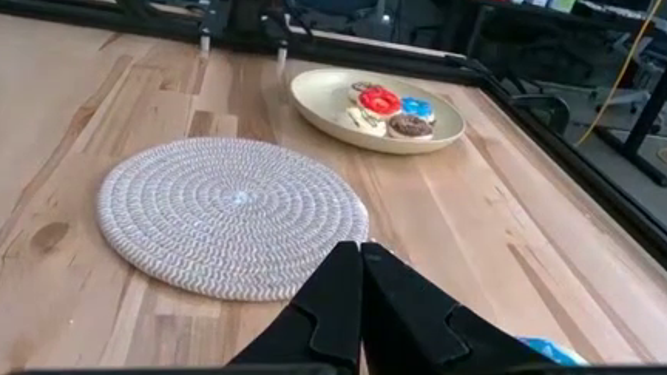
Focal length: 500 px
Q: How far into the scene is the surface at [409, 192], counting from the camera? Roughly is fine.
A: 0.46 m
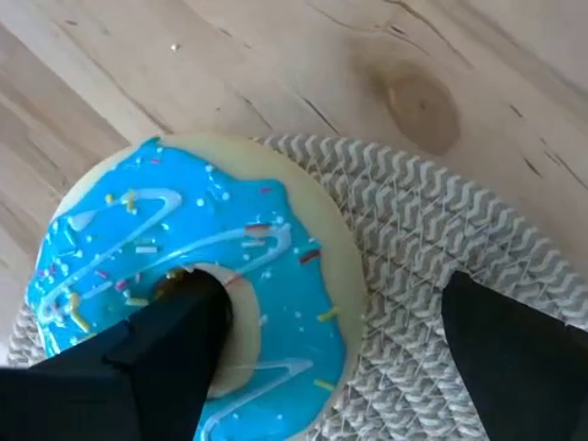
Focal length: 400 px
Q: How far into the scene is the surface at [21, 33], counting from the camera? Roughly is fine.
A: 0.13 m
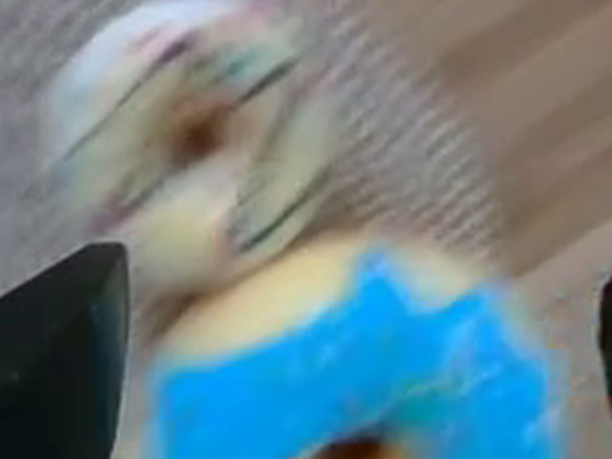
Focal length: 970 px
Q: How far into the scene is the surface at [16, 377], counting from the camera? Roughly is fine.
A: 0.07 m
